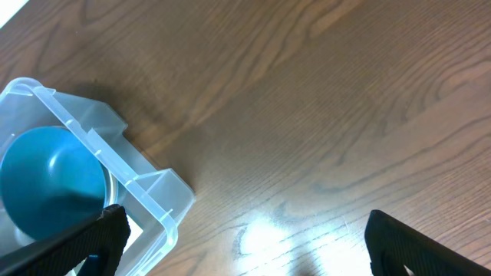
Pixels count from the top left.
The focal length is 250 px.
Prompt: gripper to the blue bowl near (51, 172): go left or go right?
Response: Left.

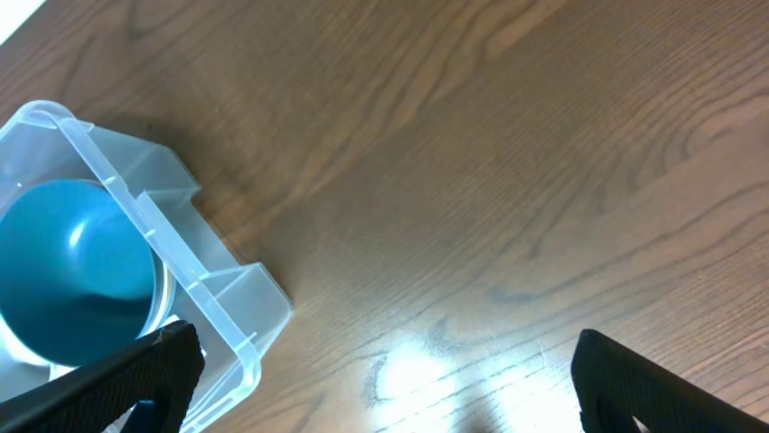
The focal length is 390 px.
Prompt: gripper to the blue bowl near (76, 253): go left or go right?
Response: Left.

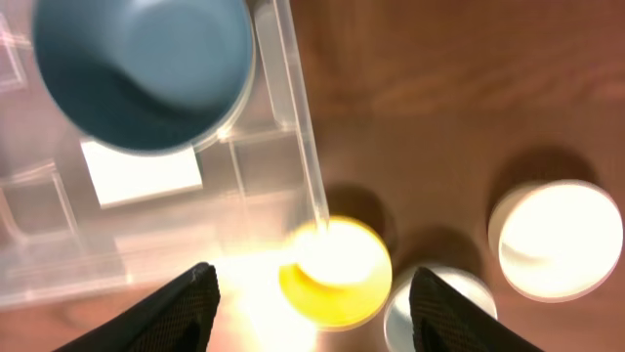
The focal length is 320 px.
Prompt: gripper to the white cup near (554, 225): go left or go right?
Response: Right.

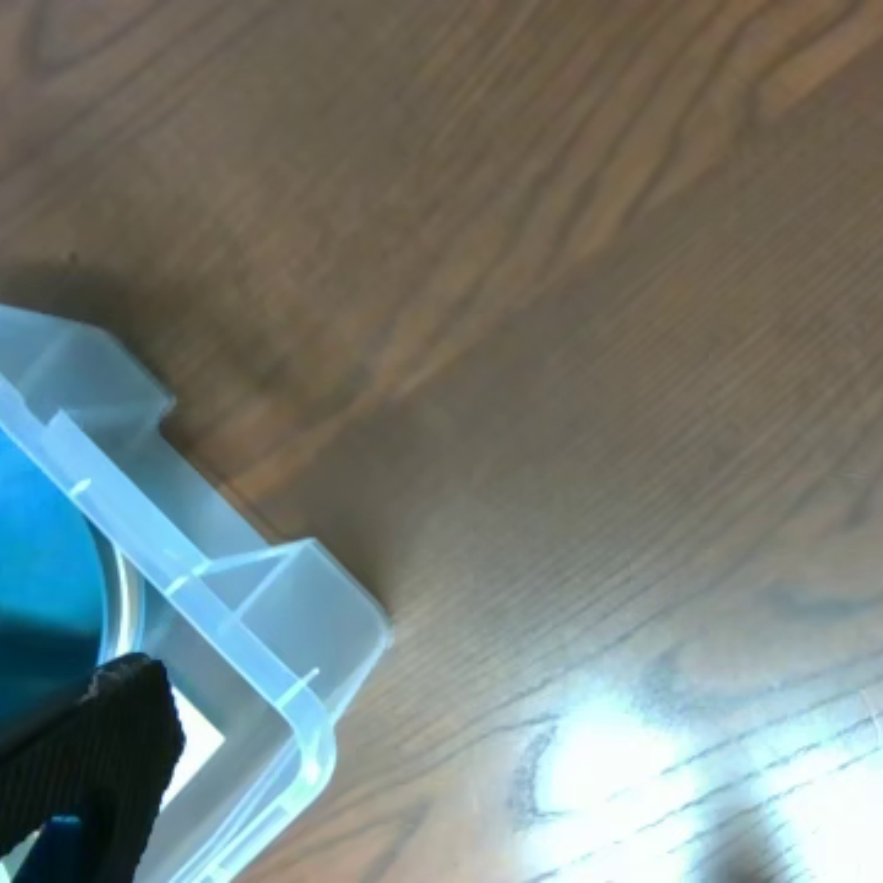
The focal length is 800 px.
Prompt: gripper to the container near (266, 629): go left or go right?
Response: Left.

